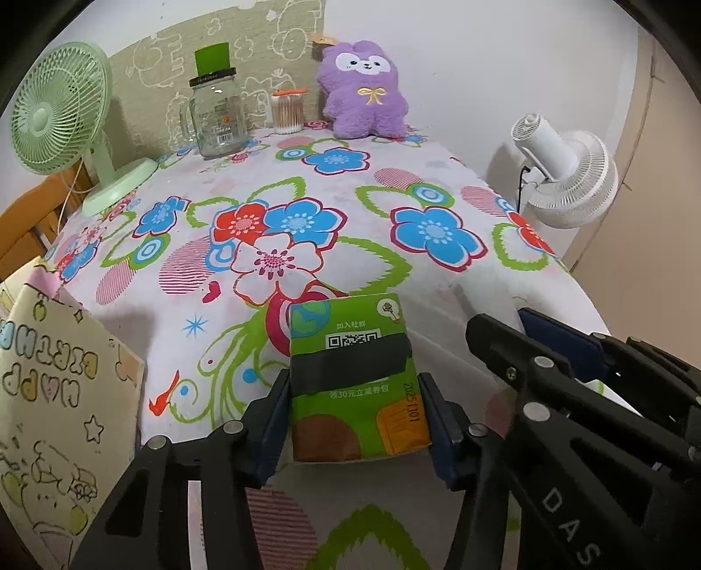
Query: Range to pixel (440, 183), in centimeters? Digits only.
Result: 26.5
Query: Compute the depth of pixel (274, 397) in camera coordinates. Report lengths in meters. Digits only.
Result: 0.092
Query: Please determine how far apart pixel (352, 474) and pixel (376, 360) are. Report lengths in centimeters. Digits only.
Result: 5.4
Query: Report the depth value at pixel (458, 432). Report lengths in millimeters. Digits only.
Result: 72
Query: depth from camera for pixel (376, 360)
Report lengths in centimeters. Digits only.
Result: 10.5
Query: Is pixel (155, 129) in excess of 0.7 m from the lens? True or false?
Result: false
